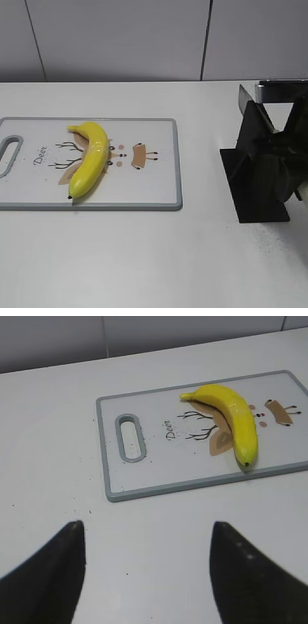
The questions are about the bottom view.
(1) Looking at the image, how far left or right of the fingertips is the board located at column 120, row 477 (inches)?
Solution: To be in line with the board located at column 120, row 477, the fingertips should slide 1.4 in left.
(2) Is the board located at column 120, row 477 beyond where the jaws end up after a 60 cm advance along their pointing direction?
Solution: Nope.
